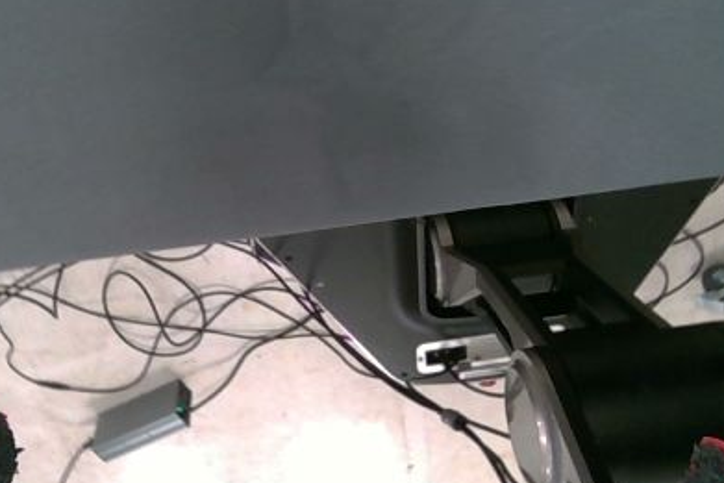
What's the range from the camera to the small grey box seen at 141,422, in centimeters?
It's 136.8 centimeters away.
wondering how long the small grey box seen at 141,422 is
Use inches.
8.5 inches.
